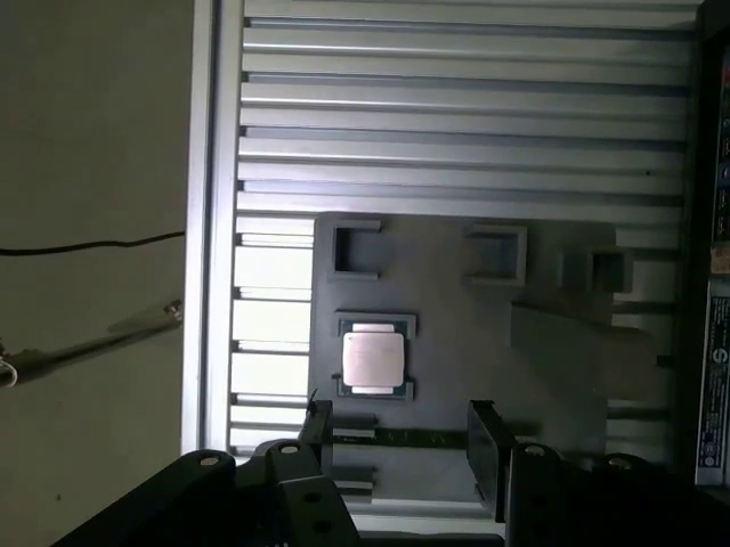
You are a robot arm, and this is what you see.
Please report the distance between the lens and pixel (660, 109). Use m. Round it. -> Around 0.32 m
the depth at pixel (37, 334), in m? Round it. -> Around 1.16 m
Can you tell how far pixel (90, 334) is from the camera, in m? Round it. -> Around 1.16 m
